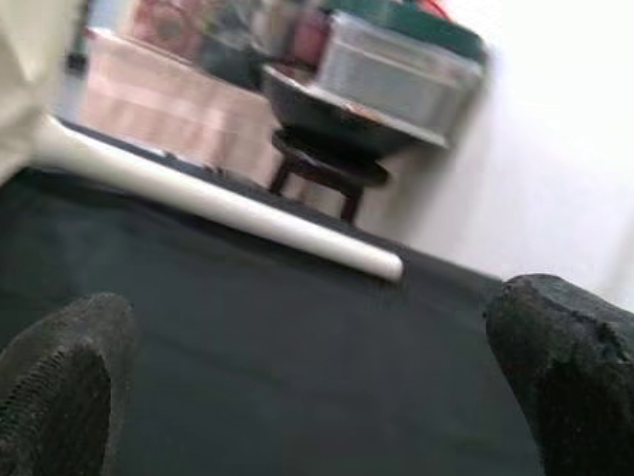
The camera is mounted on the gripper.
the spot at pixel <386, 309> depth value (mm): 508
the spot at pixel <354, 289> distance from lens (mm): 520
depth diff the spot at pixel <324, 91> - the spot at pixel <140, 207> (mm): 552
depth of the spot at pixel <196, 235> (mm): 492
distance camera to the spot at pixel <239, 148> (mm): 1381
